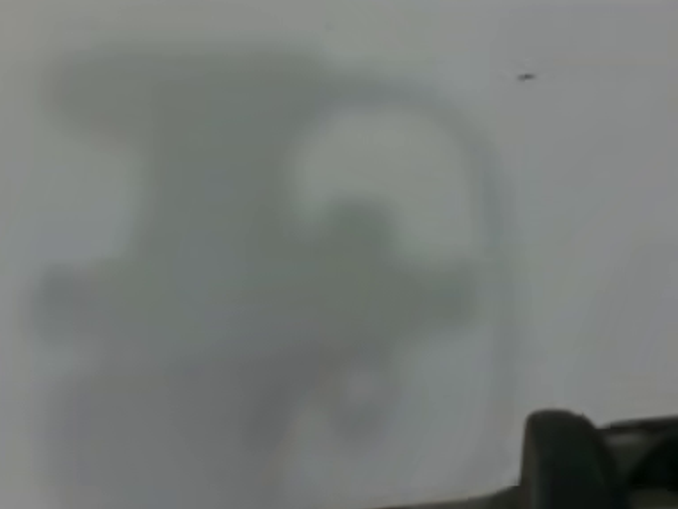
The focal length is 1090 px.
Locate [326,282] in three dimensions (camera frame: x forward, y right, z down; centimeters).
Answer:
(40.8, -0.5, 1.0)

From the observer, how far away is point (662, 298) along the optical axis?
1.374 feet

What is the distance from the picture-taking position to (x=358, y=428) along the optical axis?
1.369 feet

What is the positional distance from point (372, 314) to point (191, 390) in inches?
2.92

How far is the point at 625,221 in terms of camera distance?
41.3 centimetres

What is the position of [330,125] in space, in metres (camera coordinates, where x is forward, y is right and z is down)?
(0.399, -0.003, -0.048)

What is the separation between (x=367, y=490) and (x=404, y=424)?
0.030 metres

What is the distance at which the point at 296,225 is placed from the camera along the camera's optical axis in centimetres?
40.4

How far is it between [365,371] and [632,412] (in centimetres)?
10.5

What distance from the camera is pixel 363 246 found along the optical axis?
407mm

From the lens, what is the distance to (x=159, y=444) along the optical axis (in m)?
0.412

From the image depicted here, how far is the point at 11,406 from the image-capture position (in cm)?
40.6

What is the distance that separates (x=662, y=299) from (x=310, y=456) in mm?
147

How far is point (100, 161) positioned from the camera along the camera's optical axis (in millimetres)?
395

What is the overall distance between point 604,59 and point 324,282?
0.132 m

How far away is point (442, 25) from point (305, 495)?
185 mm

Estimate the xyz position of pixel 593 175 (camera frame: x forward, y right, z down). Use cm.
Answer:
(40.9, 9.5, -3.0)

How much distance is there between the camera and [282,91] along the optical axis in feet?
1.301
